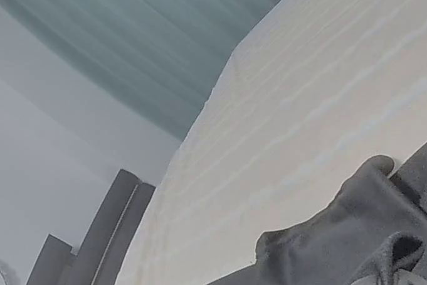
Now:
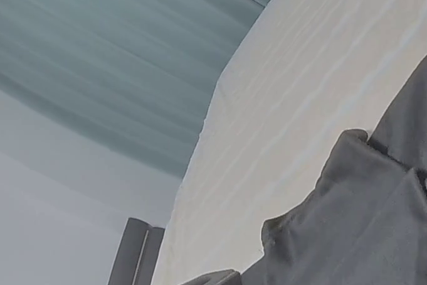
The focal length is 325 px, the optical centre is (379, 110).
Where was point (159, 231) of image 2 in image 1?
[148, 190]
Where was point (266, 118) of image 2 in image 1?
[276, 109]
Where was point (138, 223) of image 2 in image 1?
[129, 176]
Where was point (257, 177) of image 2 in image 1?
[257, 173]
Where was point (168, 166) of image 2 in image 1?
[168, 126]
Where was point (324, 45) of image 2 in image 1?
[352, 47]
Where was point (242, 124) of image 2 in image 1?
[250, 108]
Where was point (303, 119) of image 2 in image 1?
[316, 125]
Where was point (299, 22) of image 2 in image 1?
[327, 13]
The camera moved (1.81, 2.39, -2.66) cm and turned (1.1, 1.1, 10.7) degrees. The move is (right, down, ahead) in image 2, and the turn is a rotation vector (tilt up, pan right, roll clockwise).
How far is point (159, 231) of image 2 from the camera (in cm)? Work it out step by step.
Match in image 1: (148, 190)
Lens distortion: too large to triangulate
Depth ~ 197.7 cm
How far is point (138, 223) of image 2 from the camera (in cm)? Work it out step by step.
Match in image 1: (129, 176)
Lens distortion: too large to triangulate
Depth ~ 190.2 cm
